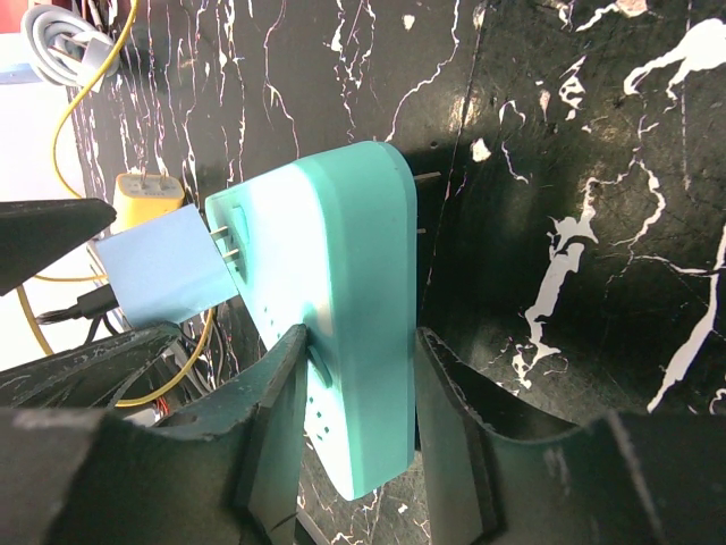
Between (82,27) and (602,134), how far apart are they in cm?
41.3

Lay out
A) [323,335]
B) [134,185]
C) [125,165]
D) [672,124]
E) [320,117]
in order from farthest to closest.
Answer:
[125,165], [134,185], [320,117], [323,335], [672,124]

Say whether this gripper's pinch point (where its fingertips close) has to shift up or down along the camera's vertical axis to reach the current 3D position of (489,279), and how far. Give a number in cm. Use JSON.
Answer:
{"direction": "up", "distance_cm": 1.9}

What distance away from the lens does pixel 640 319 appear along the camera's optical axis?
0.110m

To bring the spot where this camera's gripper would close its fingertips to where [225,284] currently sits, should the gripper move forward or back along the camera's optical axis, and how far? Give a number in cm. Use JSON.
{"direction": "forward", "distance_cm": 3.2}

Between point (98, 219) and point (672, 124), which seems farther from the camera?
point (98, 219)

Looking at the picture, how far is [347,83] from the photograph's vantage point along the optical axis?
0.167 metres

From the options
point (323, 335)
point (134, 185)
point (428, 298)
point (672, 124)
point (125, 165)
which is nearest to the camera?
point (672, 124)

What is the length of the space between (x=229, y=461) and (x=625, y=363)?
10.2 centimetres

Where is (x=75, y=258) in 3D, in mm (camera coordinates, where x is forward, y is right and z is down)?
(695, -461, -30)

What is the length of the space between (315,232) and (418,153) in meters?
0.055

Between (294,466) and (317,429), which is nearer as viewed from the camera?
(294,466)

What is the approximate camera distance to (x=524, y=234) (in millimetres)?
128

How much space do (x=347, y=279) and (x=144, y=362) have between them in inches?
3.92

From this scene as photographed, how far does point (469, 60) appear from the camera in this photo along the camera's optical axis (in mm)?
128

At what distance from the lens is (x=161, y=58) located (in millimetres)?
296

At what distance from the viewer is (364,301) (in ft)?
0.417

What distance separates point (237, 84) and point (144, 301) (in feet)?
0.415

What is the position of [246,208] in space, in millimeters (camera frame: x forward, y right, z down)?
(160, -43, -25)

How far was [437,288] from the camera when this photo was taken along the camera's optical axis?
0.520 ft

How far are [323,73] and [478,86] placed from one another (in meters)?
0.075

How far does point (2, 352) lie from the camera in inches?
26.79

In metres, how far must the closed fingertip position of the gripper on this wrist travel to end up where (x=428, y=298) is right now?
0.030

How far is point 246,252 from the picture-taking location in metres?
0.177

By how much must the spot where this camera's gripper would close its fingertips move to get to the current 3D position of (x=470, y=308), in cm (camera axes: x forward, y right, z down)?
(0.0, 3.6, -0.9)

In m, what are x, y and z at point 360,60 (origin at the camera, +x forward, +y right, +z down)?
(0.160, -0.003, -0.078)

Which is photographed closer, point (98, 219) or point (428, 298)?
point (428, 298)
